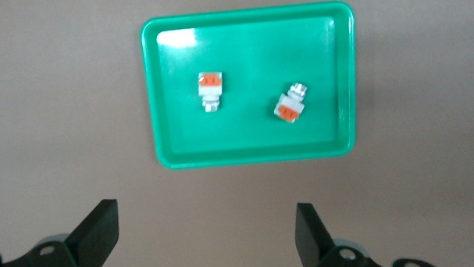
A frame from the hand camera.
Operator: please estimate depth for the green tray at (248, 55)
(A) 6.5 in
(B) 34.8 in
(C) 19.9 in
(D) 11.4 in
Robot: (C)
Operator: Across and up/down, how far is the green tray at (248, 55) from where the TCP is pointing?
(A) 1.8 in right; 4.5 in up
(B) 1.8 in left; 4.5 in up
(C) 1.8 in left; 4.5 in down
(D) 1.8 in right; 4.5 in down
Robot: (A)
